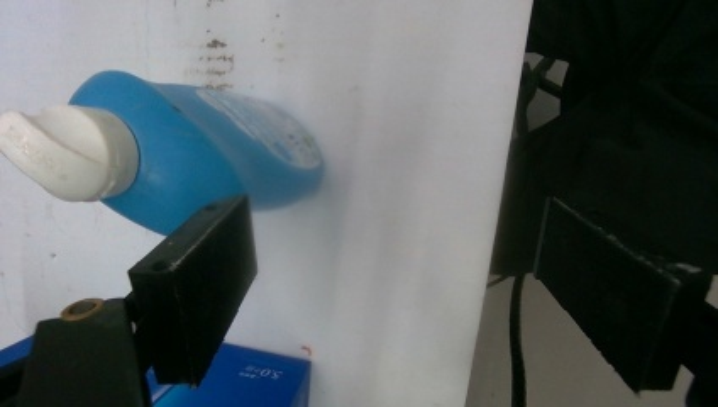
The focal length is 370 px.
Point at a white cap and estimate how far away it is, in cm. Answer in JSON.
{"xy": [65, 153], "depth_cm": 11.5}
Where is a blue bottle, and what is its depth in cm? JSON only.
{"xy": [210, 156], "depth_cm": 15.1}
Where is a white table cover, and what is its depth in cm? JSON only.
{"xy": [407, 128], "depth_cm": 28.5}
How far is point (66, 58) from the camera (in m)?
0.320
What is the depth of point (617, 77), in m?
0.364
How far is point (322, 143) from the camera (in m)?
0.298
